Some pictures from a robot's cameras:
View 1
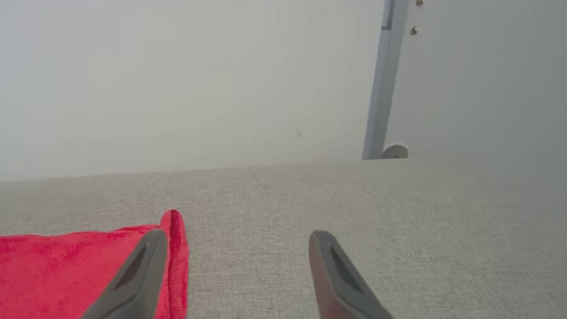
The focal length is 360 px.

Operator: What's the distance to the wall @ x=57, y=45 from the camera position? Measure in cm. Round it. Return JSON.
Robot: {"result_cm": 45}
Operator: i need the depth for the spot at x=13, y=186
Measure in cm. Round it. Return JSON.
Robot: {"result_cm": 33}
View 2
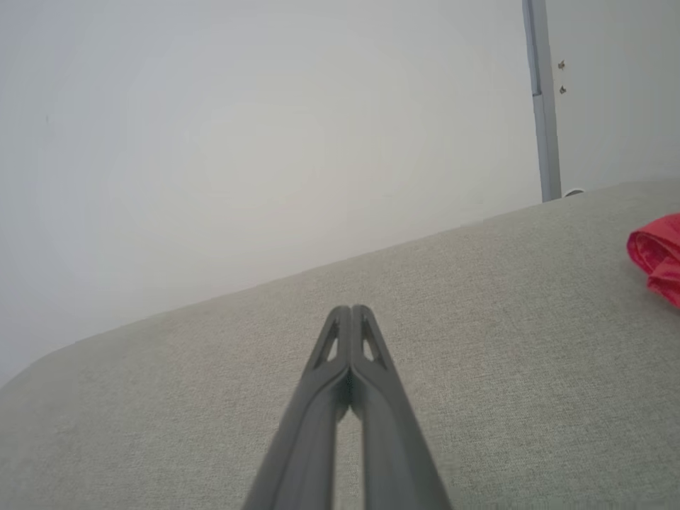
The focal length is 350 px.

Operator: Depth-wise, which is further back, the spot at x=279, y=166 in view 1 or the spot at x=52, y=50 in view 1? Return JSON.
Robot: {"result": "spot at x=52, y=50 in view 1"}
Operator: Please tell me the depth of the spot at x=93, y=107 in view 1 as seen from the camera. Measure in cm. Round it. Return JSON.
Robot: {"result_cm": 50}
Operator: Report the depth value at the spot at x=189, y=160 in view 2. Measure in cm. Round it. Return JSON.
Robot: {"result_cm": 56}
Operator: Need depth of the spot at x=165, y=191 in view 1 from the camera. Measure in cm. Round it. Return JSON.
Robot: {"result_cm": 32}
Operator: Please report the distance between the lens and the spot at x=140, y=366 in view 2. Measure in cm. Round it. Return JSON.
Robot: {"result_cm": 41}
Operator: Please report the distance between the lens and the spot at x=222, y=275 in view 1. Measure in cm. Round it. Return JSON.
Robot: {"result_cm": 23}
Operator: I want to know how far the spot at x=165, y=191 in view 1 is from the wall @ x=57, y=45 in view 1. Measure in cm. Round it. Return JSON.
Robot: {"result_cm": 29}
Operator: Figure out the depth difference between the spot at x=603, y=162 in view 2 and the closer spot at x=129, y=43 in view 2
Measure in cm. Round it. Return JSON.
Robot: {"result_cm": 13}
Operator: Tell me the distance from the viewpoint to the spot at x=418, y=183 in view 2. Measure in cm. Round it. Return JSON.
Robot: {"result_cm": 60}
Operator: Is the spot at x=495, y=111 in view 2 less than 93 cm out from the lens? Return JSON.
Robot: {"result": true}
